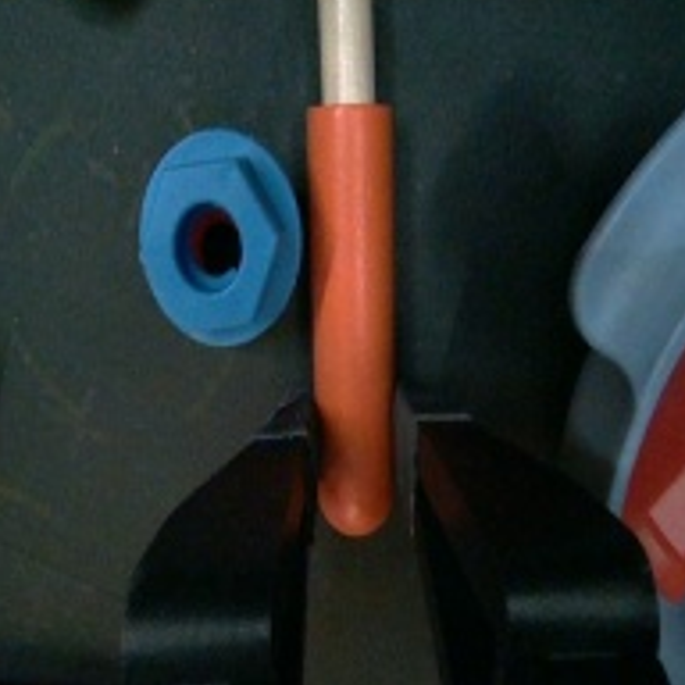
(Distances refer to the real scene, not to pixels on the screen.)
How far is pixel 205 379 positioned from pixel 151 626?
0.294 ft

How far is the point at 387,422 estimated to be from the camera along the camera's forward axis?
13.8cm

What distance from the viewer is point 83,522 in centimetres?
16.2

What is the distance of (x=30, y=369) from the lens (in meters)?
0.156

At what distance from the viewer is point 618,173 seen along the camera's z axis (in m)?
0.146

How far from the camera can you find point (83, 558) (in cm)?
16.4

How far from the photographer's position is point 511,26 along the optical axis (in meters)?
0.143

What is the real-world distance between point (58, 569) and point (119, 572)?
19mm

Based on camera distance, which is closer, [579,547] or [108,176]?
[579,547]

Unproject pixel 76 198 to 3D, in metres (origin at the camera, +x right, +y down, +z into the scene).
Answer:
(-0.072, -0.030, 0.150)

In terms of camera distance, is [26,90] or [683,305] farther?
[26,90]

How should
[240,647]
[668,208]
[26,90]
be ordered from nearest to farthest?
1. [240,647]
2. [668,208]
3. [26,90]

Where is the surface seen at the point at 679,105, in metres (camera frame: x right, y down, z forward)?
(0.086, -0.045, 0.144)

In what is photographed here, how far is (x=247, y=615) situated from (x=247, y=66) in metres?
0.110

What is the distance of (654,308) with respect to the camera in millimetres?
93

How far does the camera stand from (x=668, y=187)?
0.301 feet

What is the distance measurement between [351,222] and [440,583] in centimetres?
6.2

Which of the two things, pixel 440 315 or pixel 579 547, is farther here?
pixel 440 315

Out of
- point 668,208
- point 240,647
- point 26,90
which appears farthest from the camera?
point 26,90

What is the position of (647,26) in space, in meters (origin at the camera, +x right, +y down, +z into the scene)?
(0.077, -0.060, 0.142)

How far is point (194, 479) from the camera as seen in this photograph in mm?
160

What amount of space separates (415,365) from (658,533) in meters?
0.065
